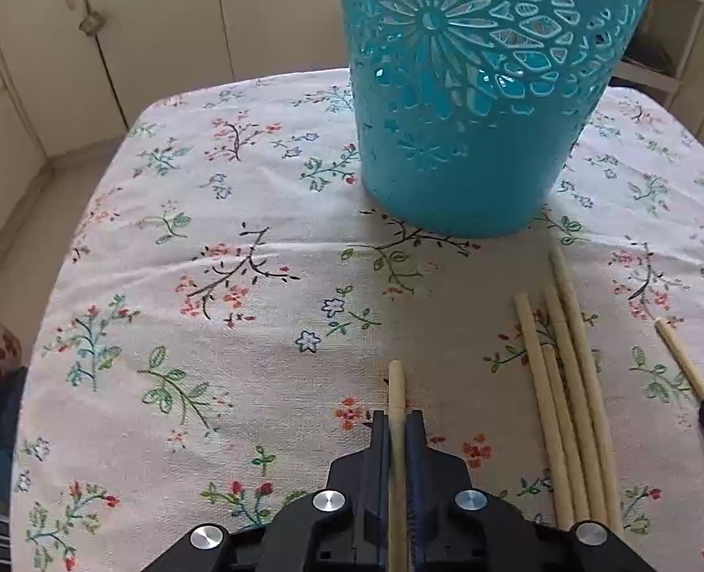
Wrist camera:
distance the surface at (480, 504) to the wooden chopstick at (397, 382) (cm):
6.8
spatial distance the surface at (545, 556) to the teal cut-out bucket at (476, 69) (cm):
12.9
camera-to-wooden chopstick at (397, 382) distance (cm):
13.3
the teal cut-out bucket at (476, 69) vs the surface at (480, 504) farther:
teal cut-out bucket at (476, 69)
the surface at (386, 168) depth from viewpoint (cm):
16.5
depth to the surface at (572, 518) (cm):
9.7
Euclidean the surface at (386, 168)–the surface at (643, 500) (cm):
16.9
